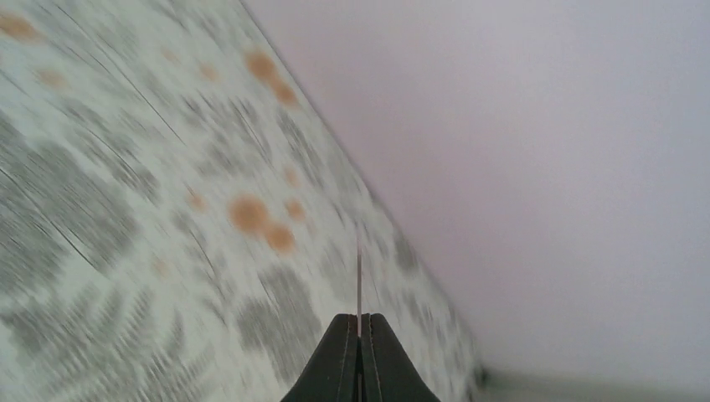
Question: please estimate depth for the spot at pixel (689, 280)
Measure in cm. Tell me briefly.
Answer: The spot at pixel (689, 280) sits about 31.9cm away.

Question: closer to camera: the spot at pixel (199, 238) or the spot at pixel (604, 23)? Tell me briefly.
Answer: I'd say the spot at pixel (604, 23).

Question: Distance of the spot at pixel (530, 330) relative to the spot at pixel (199, 238) in cm? Tell me briefly.
Answer: Close to 41.9cm.

